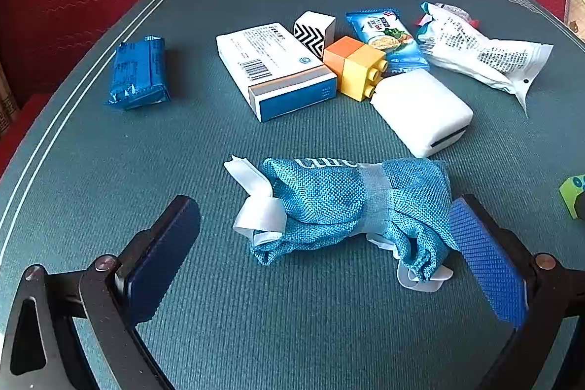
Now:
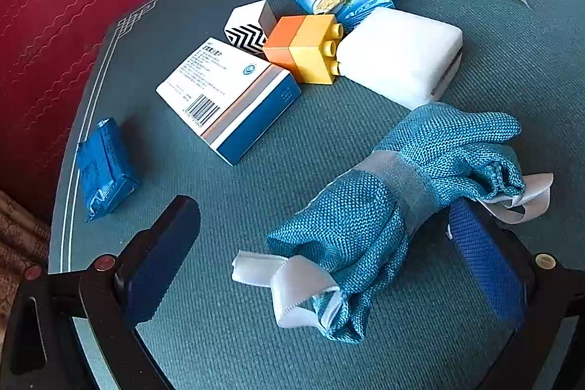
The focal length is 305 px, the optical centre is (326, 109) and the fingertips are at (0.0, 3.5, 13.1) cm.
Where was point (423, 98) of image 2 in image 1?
[423, 146]
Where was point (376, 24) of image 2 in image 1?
[414, 79]
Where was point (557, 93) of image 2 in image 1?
[521, 179]
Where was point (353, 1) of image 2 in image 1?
[401, 51]
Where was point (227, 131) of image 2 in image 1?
[270, 94]
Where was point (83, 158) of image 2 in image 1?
[123, 54]
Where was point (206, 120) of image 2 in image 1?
[257, 78]
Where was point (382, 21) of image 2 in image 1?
[419, 79]
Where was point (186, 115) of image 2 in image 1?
[239, 67]
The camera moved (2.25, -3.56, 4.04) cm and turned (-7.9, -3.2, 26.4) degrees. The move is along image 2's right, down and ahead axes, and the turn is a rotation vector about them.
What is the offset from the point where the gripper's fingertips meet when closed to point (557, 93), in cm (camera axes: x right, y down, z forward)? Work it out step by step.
Match in image 1: (521, 179)
Lens distortion: large, but it mostly cancels out here
Corrected for the turn = (521, 179) rotated by (7.9, 3.2, -26.4) degrees = (547, 38)
Parallax in y = 38 − 93 = -55 px
Pixels from centre = 38 − 109 = -71 px
Depth = (focal length × move down − pixels from centre × move ahead) / parallax = (305 × (-3.56) − (-71) × 4.04) / (-55) = (-1085.8 − (-286.84)) / (-55) = -798.96 / (-55) = 14.5 cm
Right of the camera ≈ 14.0 cm
Down from the camera ≈ -1.0 cm
Offset = (right, down, depth) − fingertips = (14.0, -1.0, 14.5) − (0.0, 3.5, 13.1) = (14.0, -4.5, 1.4) cm
Between the fingers? no
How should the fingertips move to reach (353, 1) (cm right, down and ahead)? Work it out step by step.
Match in image 1: (401, 51)
Lens distortion: small
Corrected for the turn = (401, 51) rotated by (7.9, 3.2, -26.4) degrees = (377, -27)
Parallax in y = -27 − 1 = -28 px
Pixels from centre = -27 − 109 = -136 px
Depth = (focal length × move down − pixels from centre × move ahead) / parallax = (305 × (-3.56) − (-136) × 4.04) / (-28) = (-1085.8 − (-549.44)) / (-28) = -536.36 / (-28) = 19.2 cm
Right of the camera ≈ 1.8 cm
Down from the camera ≈ -7.2 cm
Offset = (right, down, depth) − fingertips = (1.8, -7.2, 19.2) − (0.0, 3.5, 13.1) = (1.8, -10.7, 6.1) cm
Between the fingers? no
